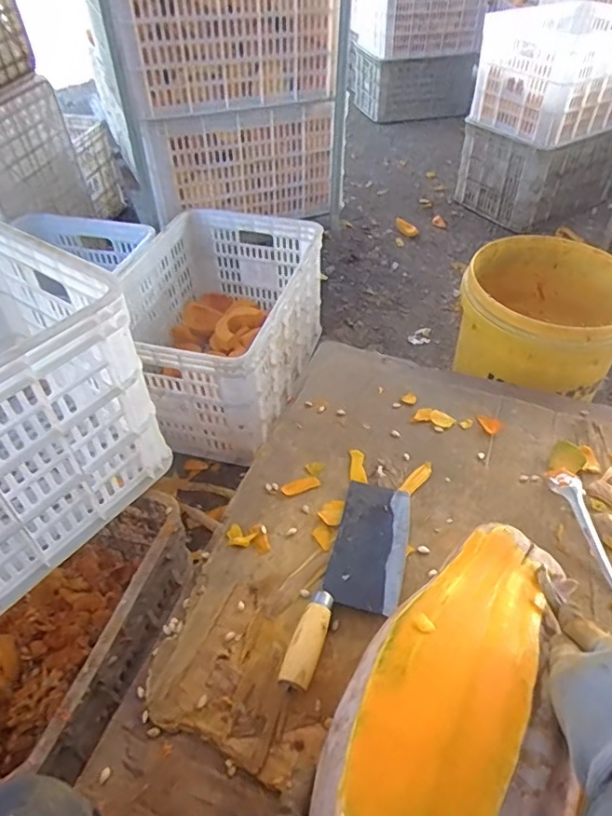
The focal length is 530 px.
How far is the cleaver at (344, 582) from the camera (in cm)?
59.7
